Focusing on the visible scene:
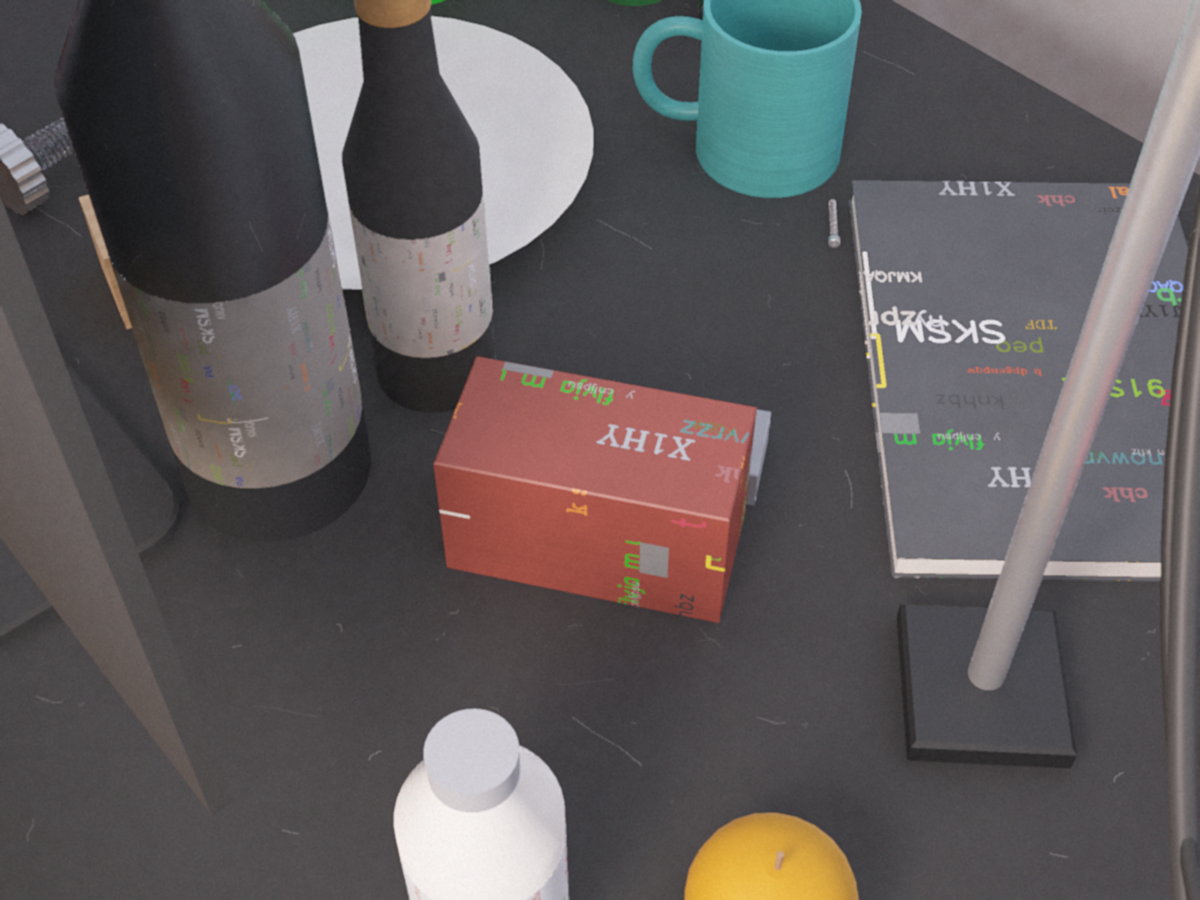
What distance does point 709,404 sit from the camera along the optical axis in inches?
27.04

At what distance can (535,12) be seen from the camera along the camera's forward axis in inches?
38.91

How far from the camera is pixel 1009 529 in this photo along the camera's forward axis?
720mm

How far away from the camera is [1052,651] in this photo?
68.0cm

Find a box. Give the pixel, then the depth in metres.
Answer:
(595, 487), 0.659 metres

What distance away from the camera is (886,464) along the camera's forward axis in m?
0.744

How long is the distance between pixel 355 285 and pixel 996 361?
0.319 metres

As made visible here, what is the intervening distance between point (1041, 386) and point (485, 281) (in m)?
0.271

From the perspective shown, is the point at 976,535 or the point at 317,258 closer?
the point at 317,258

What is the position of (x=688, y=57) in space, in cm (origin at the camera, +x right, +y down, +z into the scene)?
(5.3, -23.4, 96.0)

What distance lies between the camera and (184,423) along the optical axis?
0.680 meters

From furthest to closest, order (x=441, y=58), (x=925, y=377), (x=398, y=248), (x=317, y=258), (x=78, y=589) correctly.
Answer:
(x=441, y=58) → (x=925, y=377) → (x=398, y=248) → (x=317, y=258) → (x=78, y=589)

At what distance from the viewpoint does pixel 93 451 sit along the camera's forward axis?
378mm

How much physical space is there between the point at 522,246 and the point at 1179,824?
1.609 feet

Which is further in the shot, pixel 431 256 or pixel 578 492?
pixel 431 256

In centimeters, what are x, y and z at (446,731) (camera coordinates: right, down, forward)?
(-4.9, 9.0, 51.2)

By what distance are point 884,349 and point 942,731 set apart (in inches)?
8.33

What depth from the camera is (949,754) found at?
656 mm

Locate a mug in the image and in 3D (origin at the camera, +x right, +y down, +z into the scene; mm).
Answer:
(762, 93), at (84, -184, 828)
